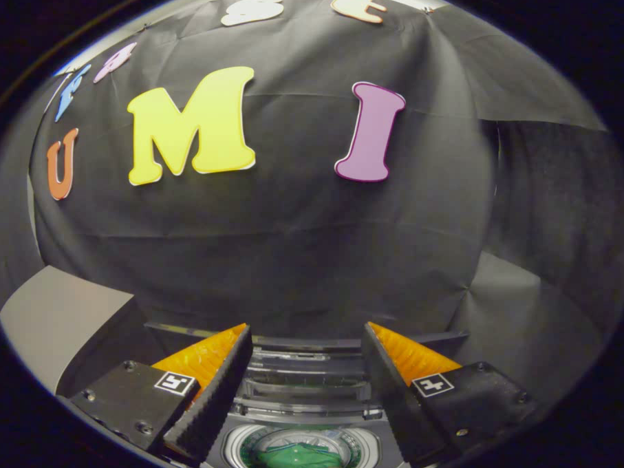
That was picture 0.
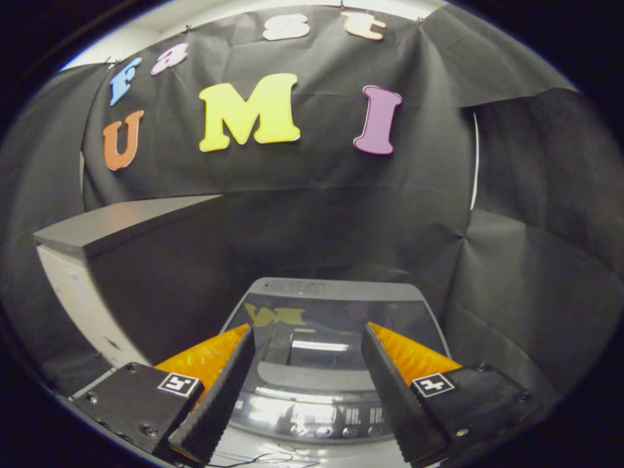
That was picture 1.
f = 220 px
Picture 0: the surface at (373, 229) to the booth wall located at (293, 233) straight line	19.1 cm
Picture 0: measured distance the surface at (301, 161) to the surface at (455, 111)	43.3 cm
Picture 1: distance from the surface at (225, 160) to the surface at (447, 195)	76.3 cm
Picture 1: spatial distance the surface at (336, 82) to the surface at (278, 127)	27.1 cm
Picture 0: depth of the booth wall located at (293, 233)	51.7 cm
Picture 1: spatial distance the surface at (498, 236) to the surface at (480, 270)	14.3 cm
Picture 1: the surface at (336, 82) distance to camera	56.1 cm
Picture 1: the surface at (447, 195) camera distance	63.7 cm
